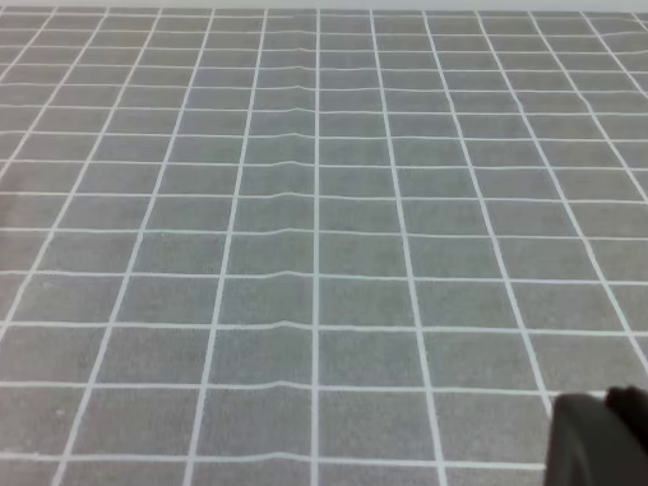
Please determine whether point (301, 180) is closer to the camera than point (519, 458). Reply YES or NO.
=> NO
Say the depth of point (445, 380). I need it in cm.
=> 34.5
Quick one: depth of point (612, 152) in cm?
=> 53.5
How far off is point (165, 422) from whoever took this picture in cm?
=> 31.7
